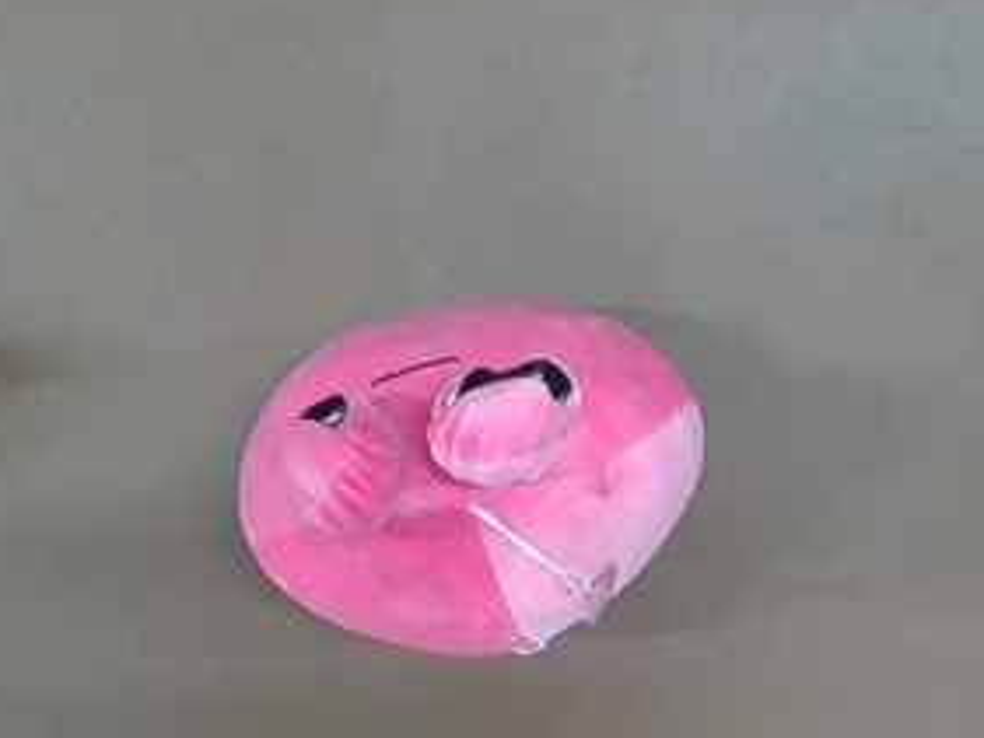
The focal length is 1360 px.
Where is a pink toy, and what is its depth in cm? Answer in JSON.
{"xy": [467, 466], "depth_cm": 45.1}
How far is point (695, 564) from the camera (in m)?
0.647
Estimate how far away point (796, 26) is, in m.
0.598
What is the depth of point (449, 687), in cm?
66.1
